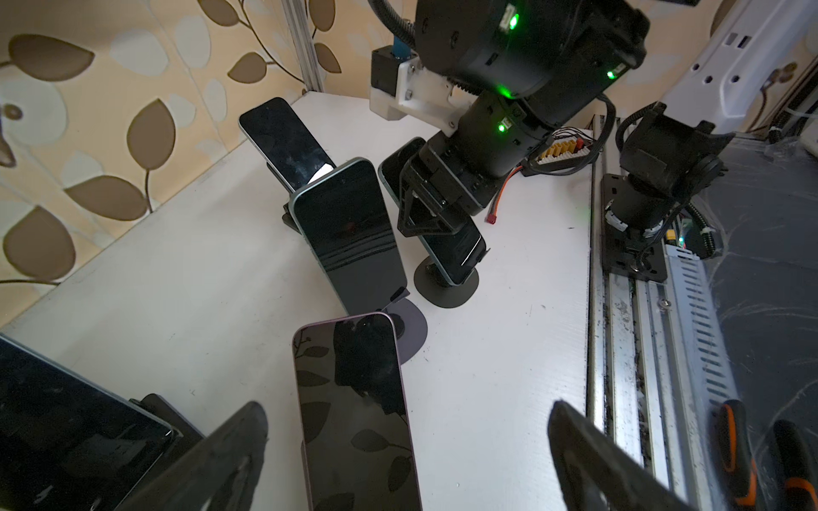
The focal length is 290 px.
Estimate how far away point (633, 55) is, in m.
0.153
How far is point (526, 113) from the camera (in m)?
0.190
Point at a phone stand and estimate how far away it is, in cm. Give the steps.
Pixel: (447, 295)
Edges: (413, 277), (474, 292)
Apparent span = √((474 - 413)² + (292 - 277)²) = 63 px
Actual span ≈ 8.0 cm
Distance from the camera = focal length · actual span / apparent span = 290 · 8.0 / 63 = 36.8 cm
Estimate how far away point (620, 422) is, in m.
0.270
